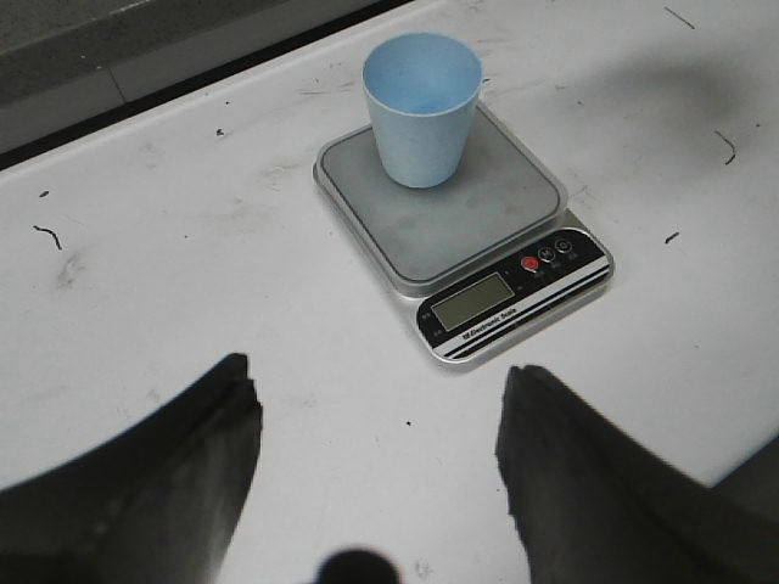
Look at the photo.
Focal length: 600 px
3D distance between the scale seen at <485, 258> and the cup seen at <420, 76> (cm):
13.0
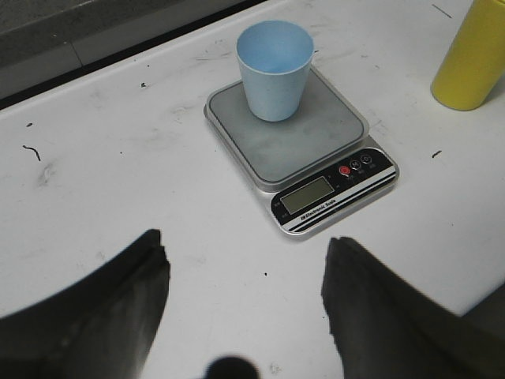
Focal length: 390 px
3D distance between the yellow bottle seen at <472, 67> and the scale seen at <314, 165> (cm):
20.9
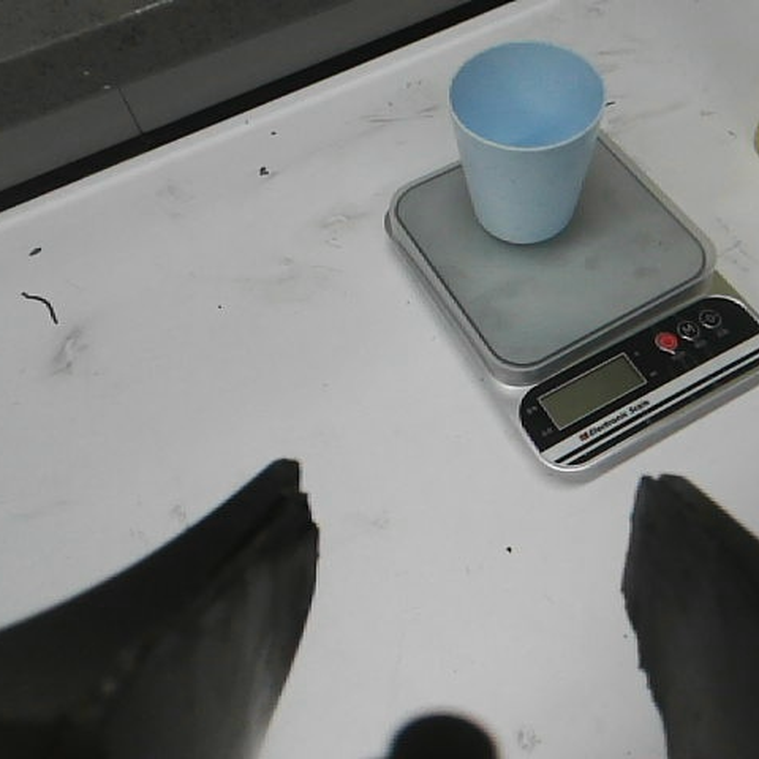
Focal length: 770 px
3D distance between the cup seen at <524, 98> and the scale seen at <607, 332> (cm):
12.9
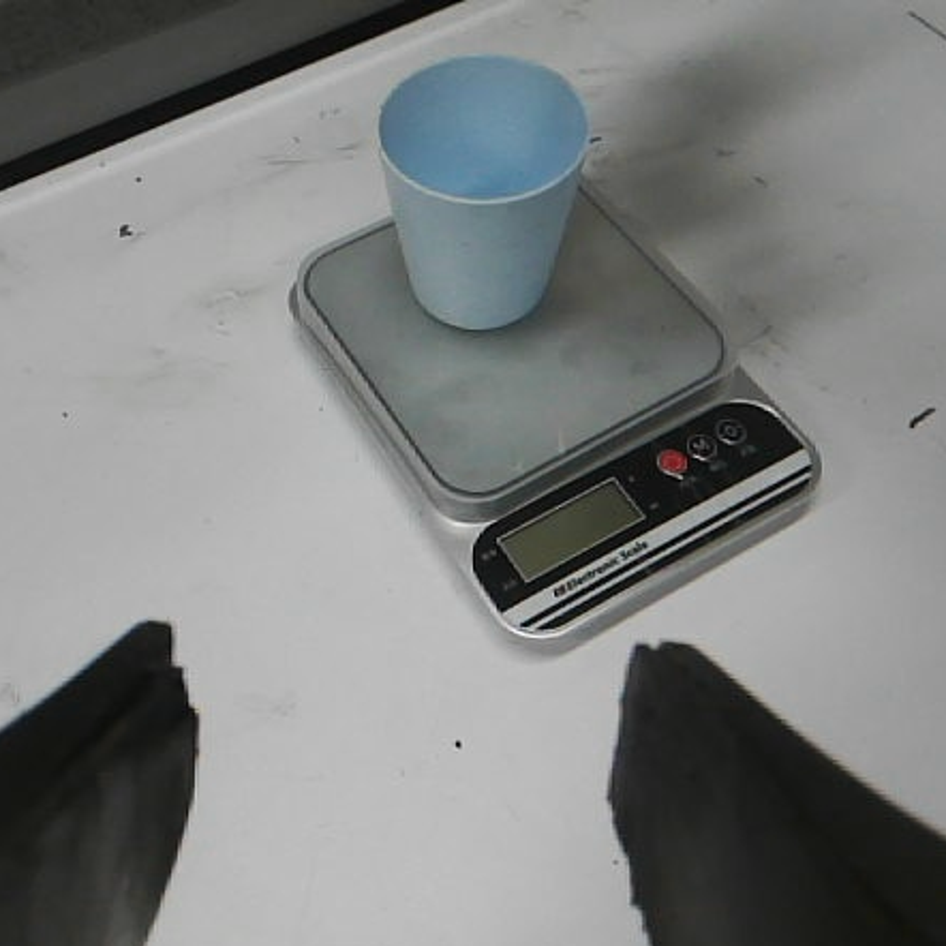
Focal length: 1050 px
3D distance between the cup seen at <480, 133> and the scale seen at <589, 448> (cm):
12.7
